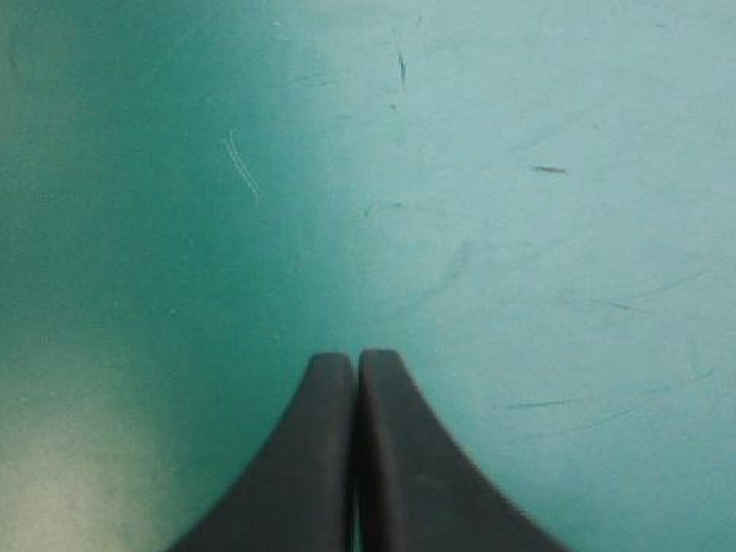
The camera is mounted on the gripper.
camera depth of the point at [684, 172] = 8.4 in
camera depth of the point at [617, 337] = 8.2 in
true distance the point at [448, 229] to the point at [146, 65] = 3.8 in
camera proximity the point at [146, 65] vs the point at [305, 514] = The point at [305, 514]
the point at [61, 130] depth value = 8.4 in
the point at [679, 35] depth from viewpoint = 8.6 in
viewer distance to the point at [448, 229] = 8.3 in
